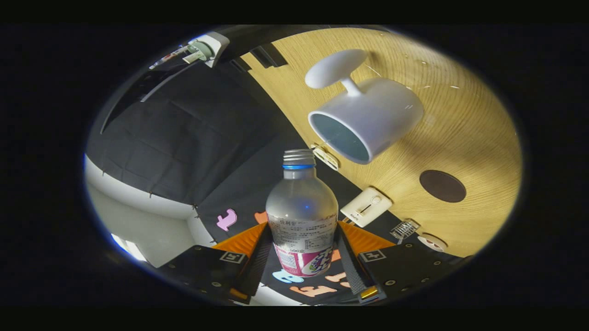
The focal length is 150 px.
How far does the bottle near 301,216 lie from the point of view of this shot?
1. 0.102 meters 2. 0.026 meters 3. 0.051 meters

1.

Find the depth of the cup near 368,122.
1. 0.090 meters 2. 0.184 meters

1.

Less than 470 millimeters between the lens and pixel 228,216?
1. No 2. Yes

1.

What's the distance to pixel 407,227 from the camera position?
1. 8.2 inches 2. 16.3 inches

2.

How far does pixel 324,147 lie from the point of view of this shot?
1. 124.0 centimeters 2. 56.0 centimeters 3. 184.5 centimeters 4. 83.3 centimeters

2.

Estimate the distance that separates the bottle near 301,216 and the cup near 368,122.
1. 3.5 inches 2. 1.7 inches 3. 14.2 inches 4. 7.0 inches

1.

